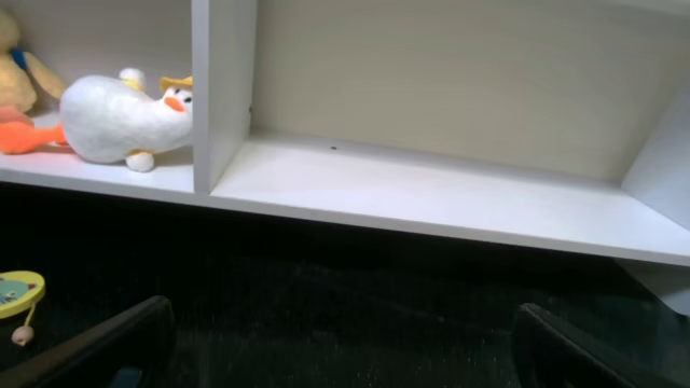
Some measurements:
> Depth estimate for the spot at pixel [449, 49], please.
434 millimeters.
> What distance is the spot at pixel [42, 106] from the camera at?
385 millimeters.
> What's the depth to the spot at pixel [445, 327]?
330 millimeters.
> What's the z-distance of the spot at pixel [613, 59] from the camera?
445 millimeters.
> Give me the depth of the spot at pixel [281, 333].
293 millimeters.
